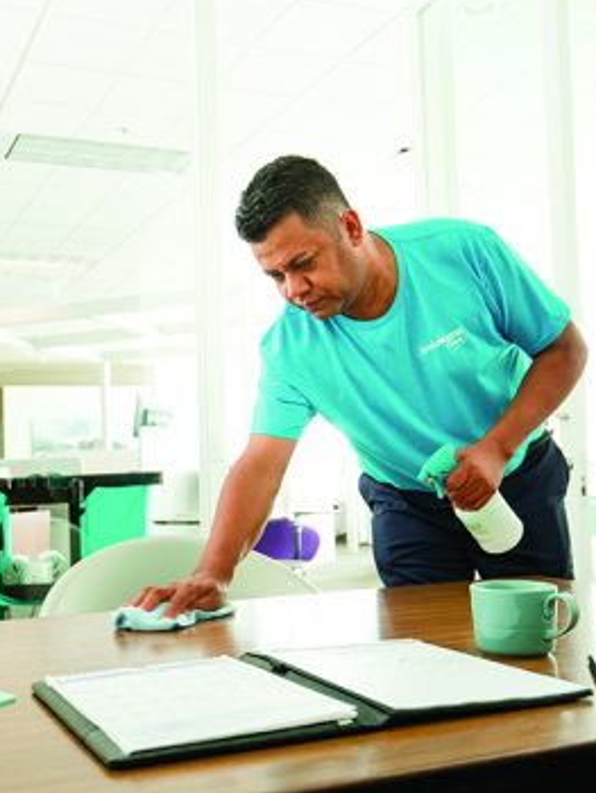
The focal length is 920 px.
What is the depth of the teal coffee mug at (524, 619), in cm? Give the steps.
Endpoints: (471, 619), (579, 619)
Real size: about 12.6 cm
Size in pixels = 579 - 471 = 108 px
Depth = focal length * real size / size in pixels = 920 * 12.6 / 108 = 107.3 cm
